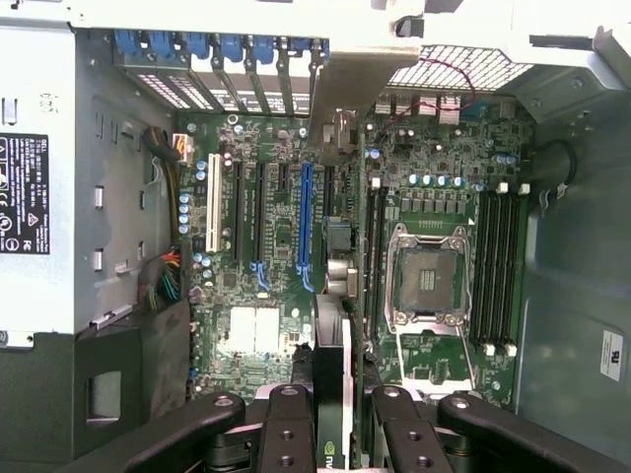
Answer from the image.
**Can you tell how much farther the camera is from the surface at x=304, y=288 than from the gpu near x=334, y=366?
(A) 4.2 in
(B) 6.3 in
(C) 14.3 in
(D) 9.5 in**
D

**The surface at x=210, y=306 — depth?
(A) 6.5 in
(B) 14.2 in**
B

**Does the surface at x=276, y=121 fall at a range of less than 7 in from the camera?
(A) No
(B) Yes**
A

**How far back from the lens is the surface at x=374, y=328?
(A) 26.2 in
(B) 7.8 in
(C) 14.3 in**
C

